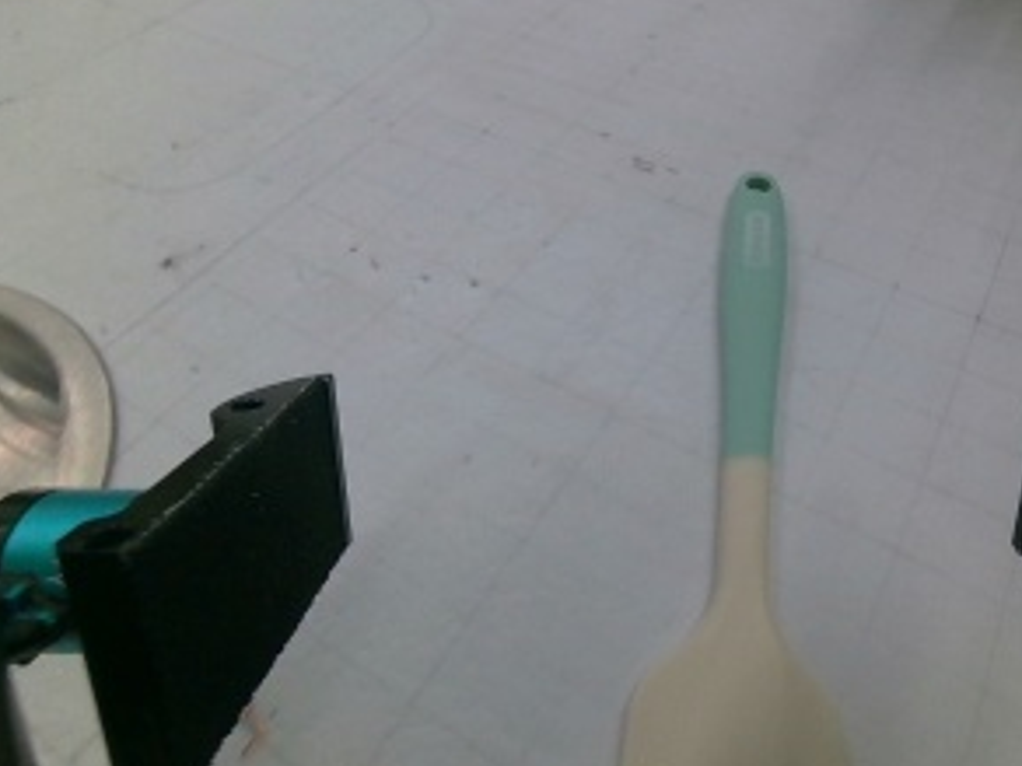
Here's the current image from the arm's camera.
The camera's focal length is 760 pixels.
Could you tell me the width of the mint-green utensil handle? Roughly is fine. -> 16 mm
Kindly provide the distance between the spatula at (x=733, y=715) and the mint-green utensil handle at (x=750, y=250). Roughly is fine. -> 129 mm
How far does the spatula lie from the point of view of this shot? Roughly is fine. -> 141 mm
